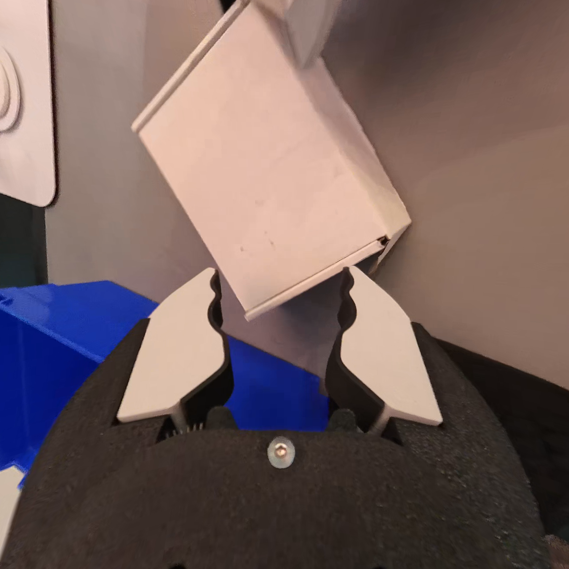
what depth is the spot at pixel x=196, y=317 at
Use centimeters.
8.9
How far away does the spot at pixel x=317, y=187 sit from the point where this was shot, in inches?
5.4
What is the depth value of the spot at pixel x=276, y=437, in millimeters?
52
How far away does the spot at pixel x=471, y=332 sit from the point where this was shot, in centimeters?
17.7
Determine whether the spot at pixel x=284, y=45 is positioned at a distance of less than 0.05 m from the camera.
no
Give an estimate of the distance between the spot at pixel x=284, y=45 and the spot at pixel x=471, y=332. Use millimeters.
220
